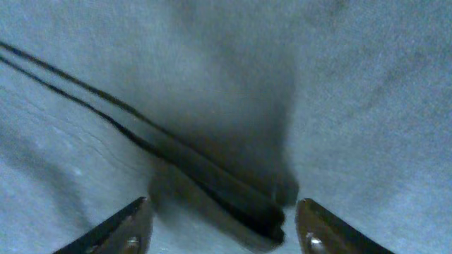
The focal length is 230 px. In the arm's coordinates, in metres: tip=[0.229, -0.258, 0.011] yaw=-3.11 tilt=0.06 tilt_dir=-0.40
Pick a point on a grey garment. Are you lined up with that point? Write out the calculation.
Grey garment: pixel (300, 85)
Spot straight below the gripper: (224, 194)
Gap right in the picture ≈ 0.027 m
Gap up in the picture ≈ 0.051 m
Picture right, in the arm's axes = (cos(yaw), sin(yaw)) = (cos(-3.11), sin(-3.11)) = (-1.000, -0.032)
Picture up, in the arm's axes = (-sin(yaw), cos(yaw)) = (0.032, -1.000)
Move = gap right × picture right + gap up × picture up = 0.027 × (-1.000, -0.032) + 0.051 × (0.032, -1.000) = (-0.025, -0.052) m
New position = tip + move = (0.229, -0.258) + (-0.025, -0.052) = (0.204, -0.310) m
Distance to move = √((-0.025)² + (-0.052)²) = 0.058 m
Lined up (within 0.02 m)? 0.058 ≥ 0.02, so no
